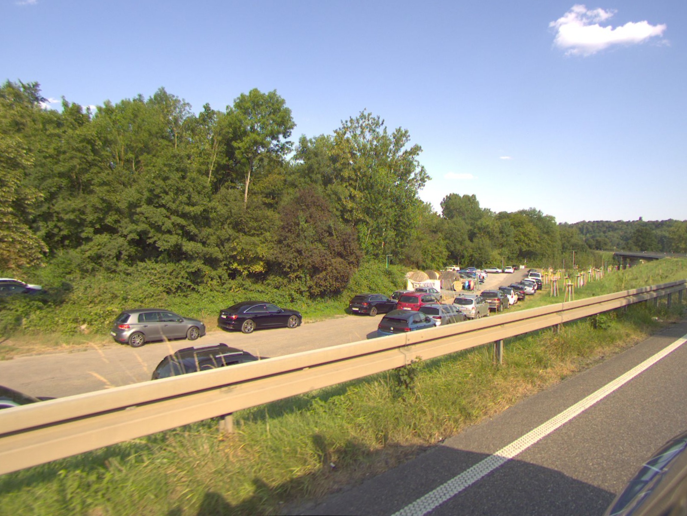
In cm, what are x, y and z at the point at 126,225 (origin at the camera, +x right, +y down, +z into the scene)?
(-1488, -214, 2832)

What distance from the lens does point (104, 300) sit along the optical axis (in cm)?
2160

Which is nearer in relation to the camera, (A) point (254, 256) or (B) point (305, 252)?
(B) point (305, 252)

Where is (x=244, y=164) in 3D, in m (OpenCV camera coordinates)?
(-9.98, -9.00, 42.29)

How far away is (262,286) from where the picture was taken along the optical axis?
107 feet

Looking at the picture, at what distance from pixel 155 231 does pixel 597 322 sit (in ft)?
83.2

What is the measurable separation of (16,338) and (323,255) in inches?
721

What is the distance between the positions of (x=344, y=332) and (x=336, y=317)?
5190 mm

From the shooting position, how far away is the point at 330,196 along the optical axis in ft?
130

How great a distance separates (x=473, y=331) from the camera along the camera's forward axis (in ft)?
79.1

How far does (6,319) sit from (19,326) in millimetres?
813

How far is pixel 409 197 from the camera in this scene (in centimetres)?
5467

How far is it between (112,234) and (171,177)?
878 centimetres

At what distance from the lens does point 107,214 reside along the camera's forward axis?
2883 cm

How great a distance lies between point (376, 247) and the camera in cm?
5274

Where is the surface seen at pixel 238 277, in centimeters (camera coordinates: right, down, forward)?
(-805, 148, 3224)

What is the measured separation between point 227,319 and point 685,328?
17.9m

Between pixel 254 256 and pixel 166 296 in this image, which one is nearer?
pixel 166 296

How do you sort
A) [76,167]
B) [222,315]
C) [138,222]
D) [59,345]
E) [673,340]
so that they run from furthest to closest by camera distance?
[76,167]
[138,222]
[222,315]
[59,345]
[673,340]

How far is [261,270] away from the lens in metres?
36.2

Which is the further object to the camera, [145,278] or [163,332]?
[145,278]

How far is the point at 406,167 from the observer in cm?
5396

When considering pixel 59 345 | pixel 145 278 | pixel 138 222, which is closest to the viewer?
pixel 59 345
